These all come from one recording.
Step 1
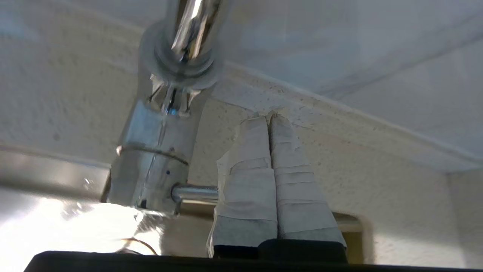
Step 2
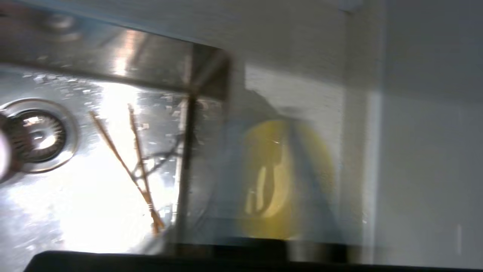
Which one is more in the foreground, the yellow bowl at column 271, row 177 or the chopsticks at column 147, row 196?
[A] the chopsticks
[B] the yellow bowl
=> B
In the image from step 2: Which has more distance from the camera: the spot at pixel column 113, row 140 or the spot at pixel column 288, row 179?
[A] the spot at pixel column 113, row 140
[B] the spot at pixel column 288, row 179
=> A
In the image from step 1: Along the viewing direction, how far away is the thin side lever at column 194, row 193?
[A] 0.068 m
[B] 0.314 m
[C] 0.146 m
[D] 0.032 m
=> C
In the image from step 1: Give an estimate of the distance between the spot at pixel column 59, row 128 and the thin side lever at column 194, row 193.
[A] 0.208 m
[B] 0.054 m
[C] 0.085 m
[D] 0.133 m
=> D
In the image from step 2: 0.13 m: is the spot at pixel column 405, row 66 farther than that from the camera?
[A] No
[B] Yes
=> B
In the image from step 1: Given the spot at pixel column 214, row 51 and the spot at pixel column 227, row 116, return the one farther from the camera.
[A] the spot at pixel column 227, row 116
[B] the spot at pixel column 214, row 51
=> A
